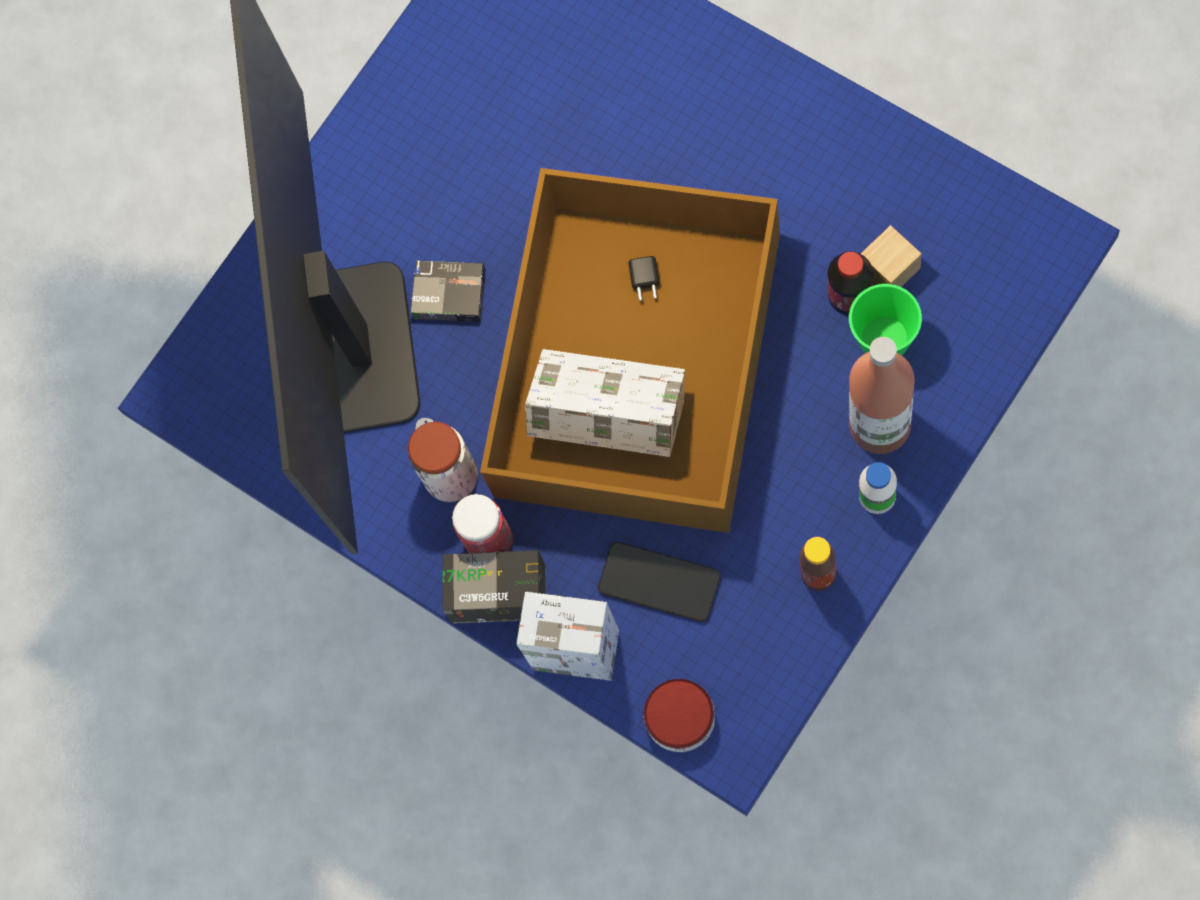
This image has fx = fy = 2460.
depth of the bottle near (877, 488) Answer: ~9.7 feet
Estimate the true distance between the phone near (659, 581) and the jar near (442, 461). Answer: ~1.0 feet
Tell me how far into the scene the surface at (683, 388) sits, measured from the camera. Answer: ~10.1 feet
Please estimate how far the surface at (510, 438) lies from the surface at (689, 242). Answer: ~1.1 feet
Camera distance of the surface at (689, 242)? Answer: ~10.4 feet
